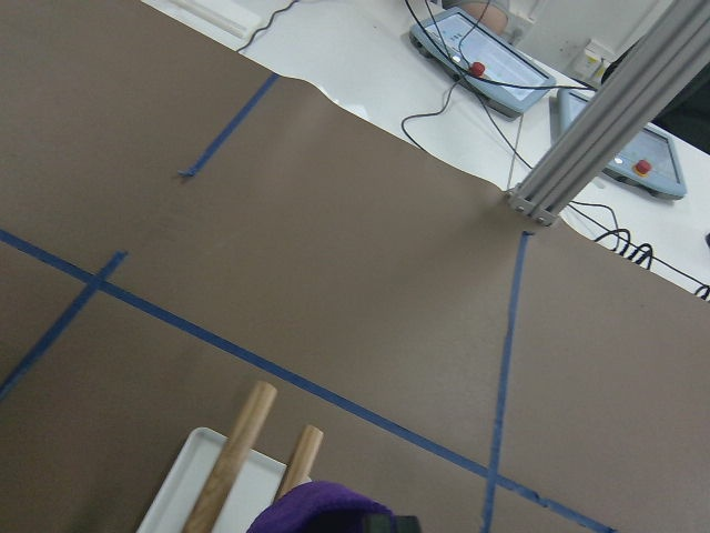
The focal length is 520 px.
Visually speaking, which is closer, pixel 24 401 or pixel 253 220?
pixel 24 401

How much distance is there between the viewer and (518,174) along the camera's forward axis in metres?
0.963

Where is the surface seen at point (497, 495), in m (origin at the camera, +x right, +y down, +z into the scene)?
(0.131, 0.208, 0.475)

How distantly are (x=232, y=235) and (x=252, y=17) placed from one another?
0.596m

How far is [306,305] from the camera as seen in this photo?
0.522m

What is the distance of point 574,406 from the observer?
563 mm

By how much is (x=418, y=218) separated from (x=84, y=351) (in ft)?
1.312

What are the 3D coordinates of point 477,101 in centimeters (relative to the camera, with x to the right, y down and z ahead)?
(25.0, -34.4, 105.7)

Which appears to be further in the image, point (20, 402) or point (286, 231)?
point (286, 231)

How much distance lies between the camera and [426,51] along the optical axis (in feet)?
3.538

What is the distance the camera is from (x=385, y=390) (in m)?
0.498

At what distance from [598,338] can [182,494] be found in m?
0.504

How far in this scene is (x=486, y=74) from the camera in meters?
1.068

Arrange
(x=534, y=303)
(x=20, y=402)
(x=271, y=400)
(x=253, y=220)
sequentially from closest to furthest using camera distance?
(x=271, y=400), (x=20, y=402), (x=253, y=220), (x=534, y=303)

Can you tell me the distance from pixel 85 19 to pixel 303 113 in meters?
0.294

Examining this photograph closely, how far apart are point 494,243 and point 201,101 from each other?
41.0cm

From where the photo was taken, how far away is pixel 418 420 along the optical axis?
491 millimetres

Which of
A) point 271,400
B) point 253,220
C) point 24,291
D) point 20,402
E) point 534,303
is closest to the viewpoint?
point 271,400

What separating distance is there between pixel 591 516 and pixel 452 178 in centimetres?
43.8

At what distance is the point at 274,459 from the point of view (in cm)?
42.8

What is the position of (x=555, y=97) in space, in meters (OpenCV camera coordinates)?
(0.454, -0.392, 1.174)

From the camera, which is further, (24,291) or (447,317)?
(447,317)

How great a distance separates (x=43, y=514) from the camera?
0.355 meters
